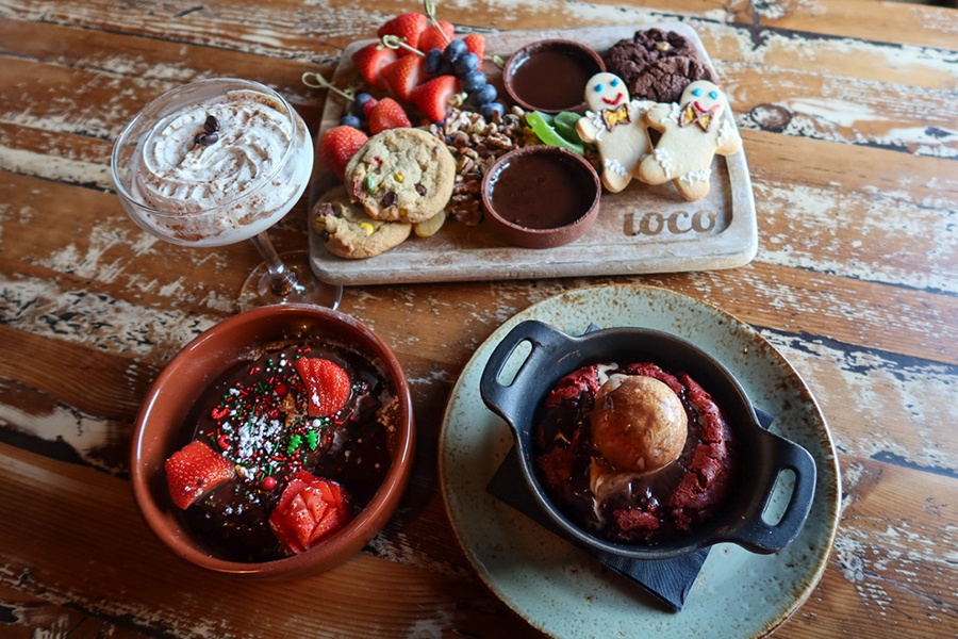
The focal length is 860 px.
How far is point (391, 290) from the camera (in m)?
0.676
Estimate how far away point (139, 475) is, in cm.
54.4
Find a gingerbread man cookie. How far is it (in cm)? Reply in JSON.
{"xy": [690, 140], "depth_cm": 67.5}
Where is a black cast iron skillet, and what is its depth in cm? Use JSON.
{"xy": [671, 358], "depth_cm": 54.5}
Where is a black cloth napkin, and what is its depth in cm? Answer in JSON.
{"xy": [634, 571], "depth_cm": 51.0}
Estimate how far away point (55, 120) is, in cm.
78.8
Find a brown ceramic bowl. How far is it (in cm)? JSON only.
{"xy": [207, 371], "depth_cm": 60.7}
